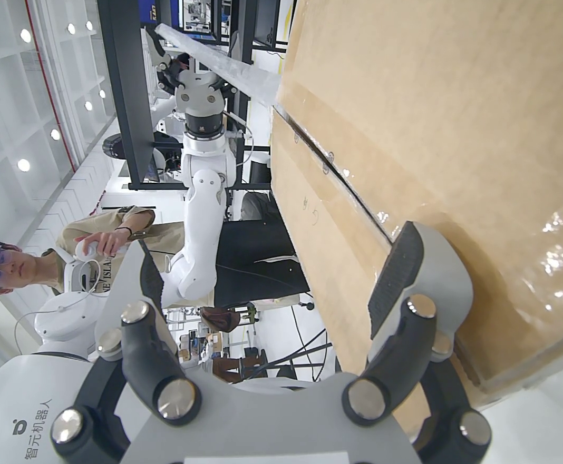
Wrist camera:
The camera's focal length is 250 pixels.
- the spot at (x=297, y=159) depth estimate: 241 millimeters.
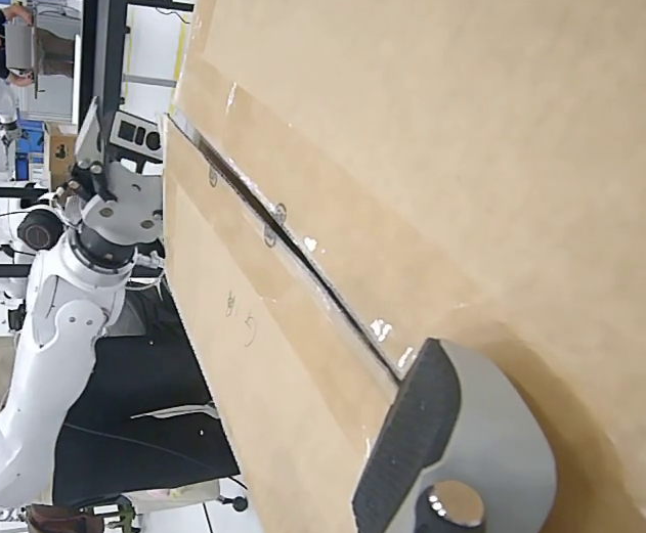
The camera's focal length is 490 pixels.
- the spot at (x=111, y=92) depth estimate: 704 millimeters.
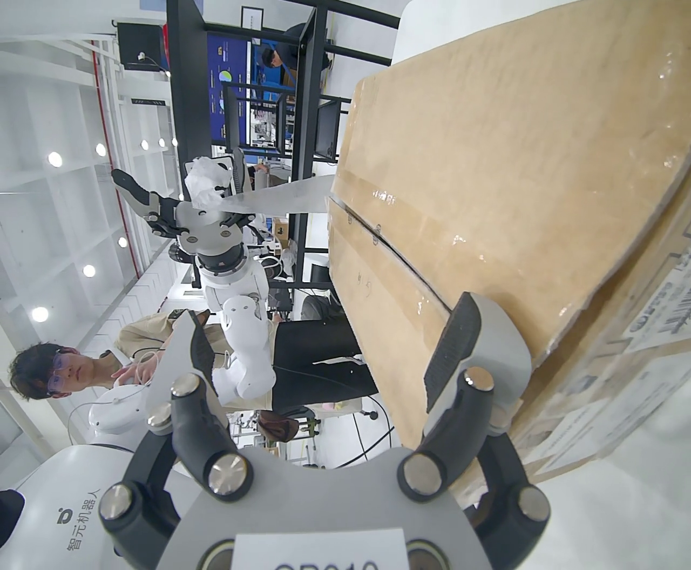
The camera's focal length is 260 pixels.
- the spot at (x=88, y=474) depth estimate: 340 millimeters.
